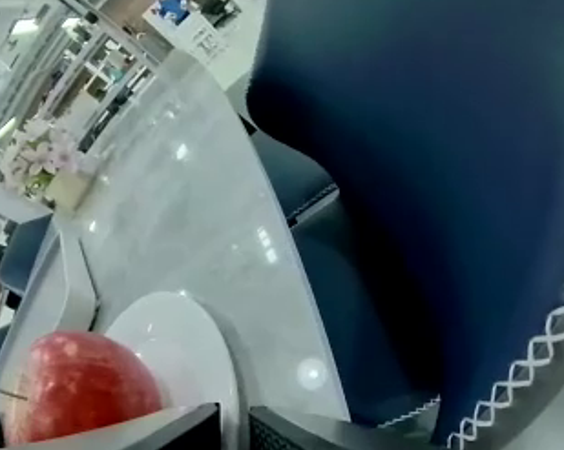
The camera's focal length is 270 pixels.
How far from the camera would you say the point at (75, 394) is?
Around 0.079 metres.
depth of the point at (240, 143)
Around 0.227 metres.
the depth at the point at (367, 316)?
Around 0.417 metres.
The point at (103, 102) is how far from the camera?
Around 2.160 metres.
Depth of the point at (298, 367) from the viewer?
Around 0.109 metres.
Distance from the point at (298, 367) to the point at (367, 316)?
Around 0.344 metres.
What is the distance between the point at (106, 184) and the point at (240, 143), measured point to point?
Around 0.334 metres.
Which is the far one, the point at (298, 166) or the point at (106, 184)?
The point at (298, 166).
